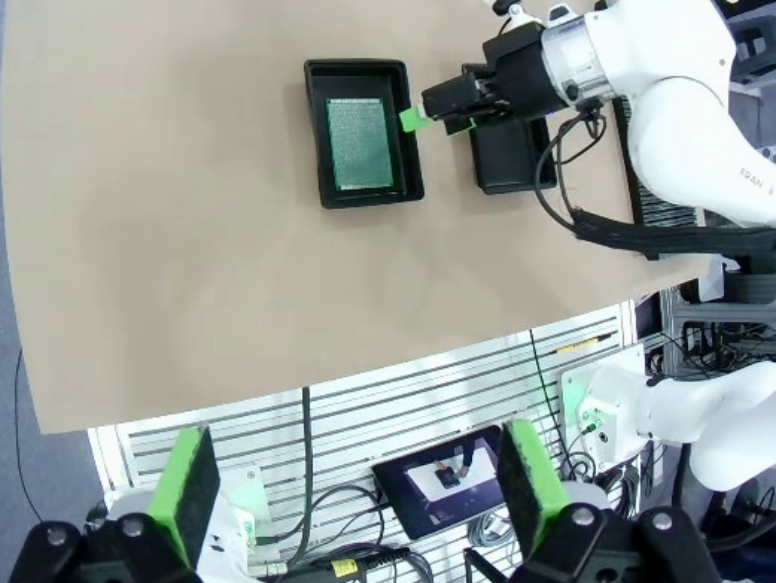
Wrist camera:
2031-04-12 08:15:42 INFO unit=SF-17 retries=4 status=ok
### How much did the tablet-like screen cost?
The photo can't show what the screen cost.

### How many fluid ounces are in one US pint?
There are 16 US fluid ounces in one US pint.

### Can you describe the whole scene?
A tan tabletop fills much of the view, with two black trays on it, one holding a green perforated board, and a white robot arm with a black gripper reaching in from the right. Below the table edge are a slotted metal frame, a lit screen and many cables. Two black gripper fingers with green pads appear at the bottom.

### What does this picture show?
It shows a robot workspace seen from a gripper's camera, with a white robot arm reaching over a tan table that holds black trays, one with a green circuit board in it.

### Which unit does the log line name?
SF-17

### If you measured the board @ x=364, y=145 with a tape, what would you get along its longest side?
approx. 11.9 cm

